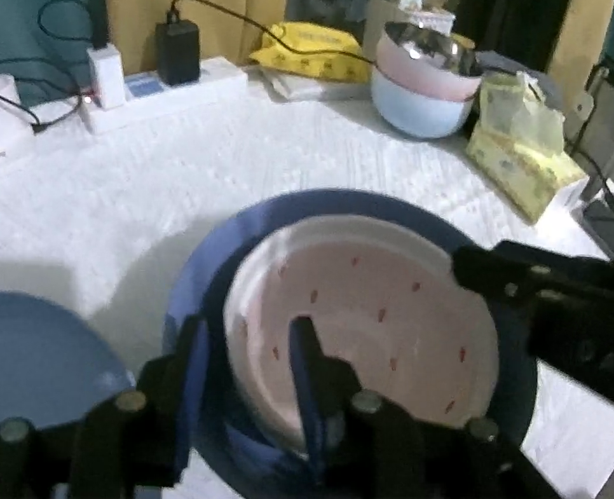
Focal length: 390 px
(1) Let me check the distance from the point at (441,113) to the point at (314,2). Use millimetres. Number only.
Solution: 538
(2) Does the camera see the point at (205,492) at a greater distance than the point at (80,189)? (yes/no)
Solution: No
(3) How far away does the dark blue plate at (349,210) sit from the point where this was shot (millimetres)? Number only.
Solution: 211
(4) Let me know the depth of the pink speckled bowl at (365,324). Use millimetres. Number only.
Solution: 210
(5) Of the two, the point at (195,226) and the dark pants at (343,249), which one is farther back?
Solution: Not found
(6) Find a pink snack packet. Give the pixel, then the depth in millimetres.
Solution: No pink snack packet in view
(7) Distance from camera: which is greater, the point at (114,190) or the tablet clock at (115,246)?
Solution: Tablet clock not visible
